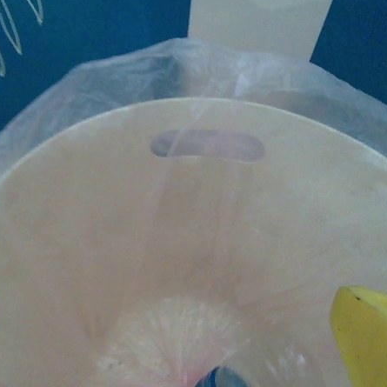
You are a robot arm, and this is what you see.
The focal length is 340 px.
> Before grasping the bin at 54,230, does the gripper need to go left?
yep
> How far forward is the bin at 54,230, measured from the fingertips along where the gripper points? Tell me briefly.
To be level with the bin at 54,230, the gripper must still advance 13 centimetres.
